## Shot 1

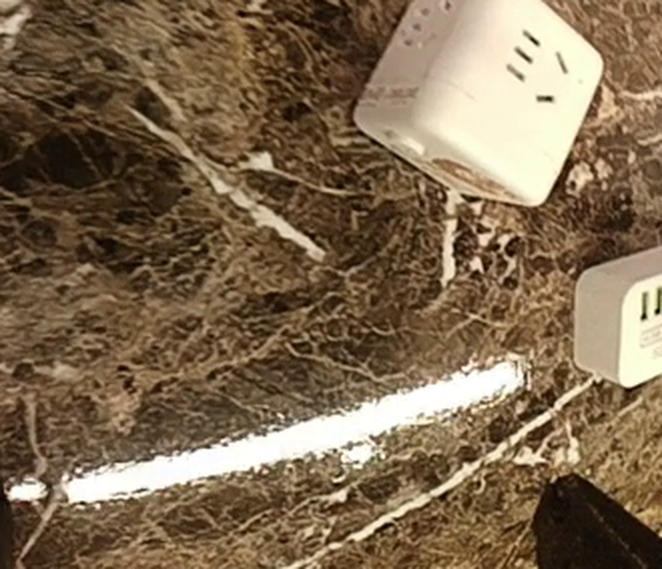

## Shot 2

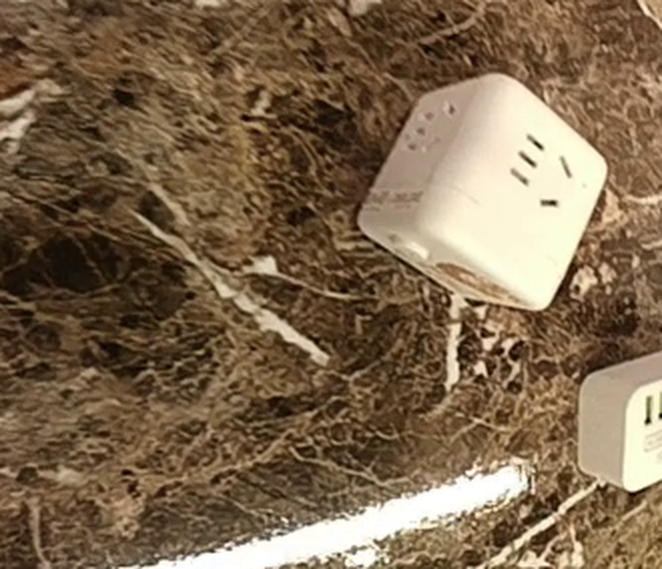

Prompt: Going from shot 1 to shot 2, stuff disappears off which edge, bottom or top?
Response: bottom

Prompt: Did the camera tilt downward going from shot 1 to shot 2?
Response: no

